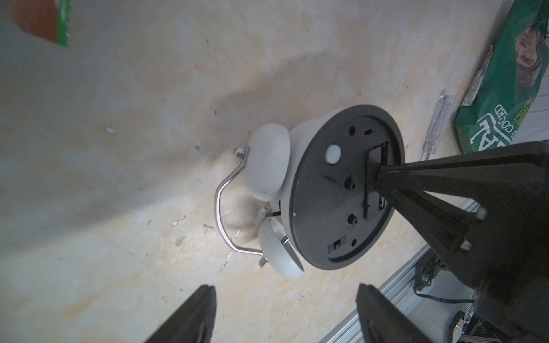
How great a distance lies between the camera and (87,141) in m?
0.10

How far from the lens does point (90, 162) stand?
0.340ft

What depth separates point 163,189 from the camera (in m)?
0.12

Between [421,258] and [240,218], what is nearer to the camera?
[240,218]

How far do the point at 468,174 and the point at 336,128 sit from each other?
0.239 feet

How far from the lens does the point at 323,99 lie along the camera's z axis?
0.550 feet

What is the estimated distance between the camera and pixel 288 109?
154 mm

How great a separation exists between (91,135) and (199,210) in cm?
7.1

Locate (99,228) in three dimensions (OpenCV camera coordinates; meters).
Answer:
(-0.107, 0.026, 0.113)

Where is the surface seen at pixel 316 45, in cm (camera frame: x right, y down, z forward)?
(2.9, -10.0, 15.2)

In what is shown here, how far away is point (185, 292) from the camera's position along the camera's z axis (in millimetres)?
150

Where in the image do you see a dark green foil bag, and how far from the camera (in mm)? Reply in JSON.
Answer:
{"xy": [505, 89], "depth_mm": 273}

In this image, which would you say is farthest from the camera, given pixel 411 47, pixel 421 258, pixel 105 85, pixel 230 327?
pixel 421 258

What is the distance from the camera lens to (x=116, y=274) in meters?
0.12

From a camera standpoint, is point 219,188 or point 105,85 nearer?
point 105,85

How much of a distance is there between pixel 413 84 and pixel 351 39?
108 millimetres

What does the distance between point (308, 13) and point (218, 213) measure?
15.5 centimetres

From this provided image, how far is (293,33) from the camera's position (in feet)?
0.46
